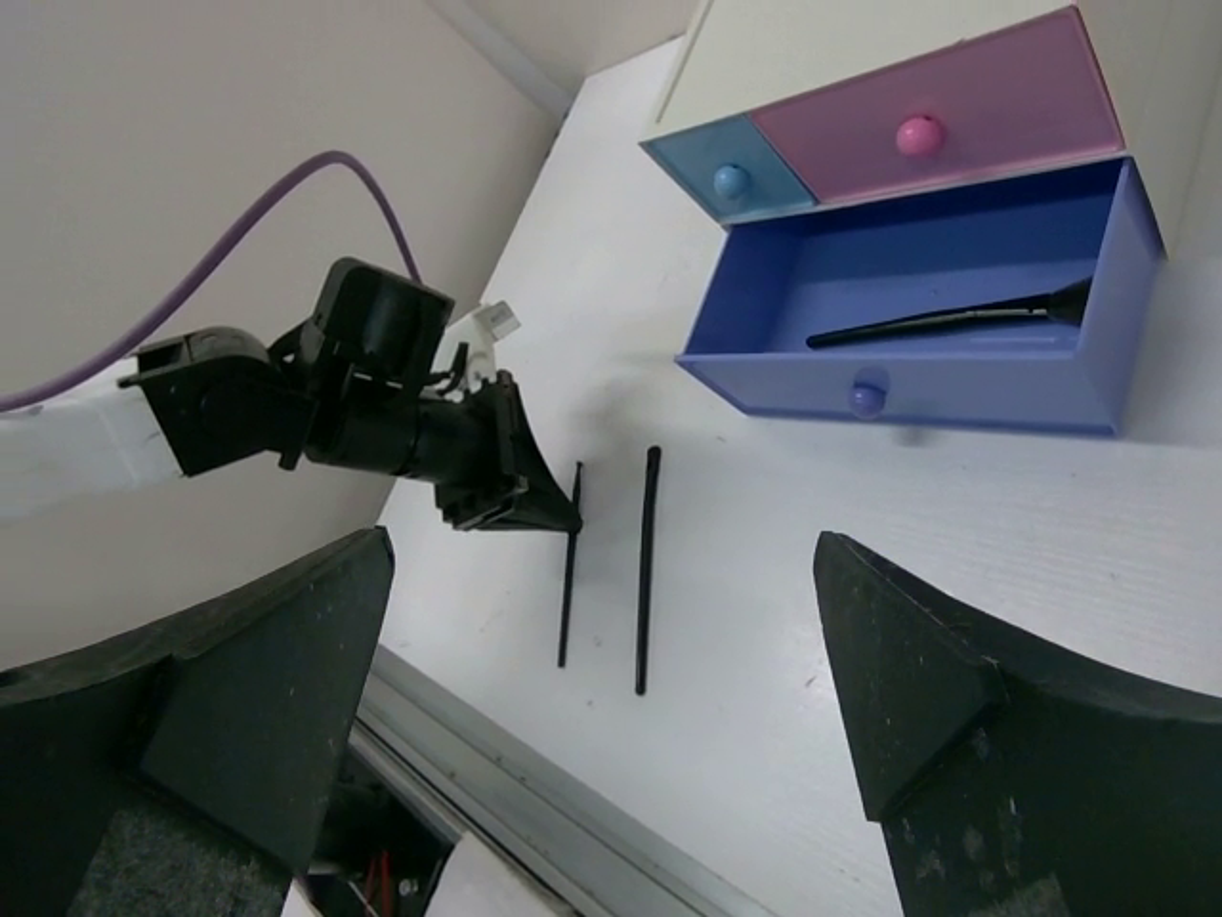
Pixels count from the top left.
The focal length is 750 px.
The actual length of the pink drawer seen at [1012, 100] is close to 145 mm.
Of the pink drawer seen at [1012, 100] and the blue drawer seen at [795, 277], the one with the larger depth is the blue drawer.
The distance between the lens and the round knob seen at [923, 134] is 328 mm.
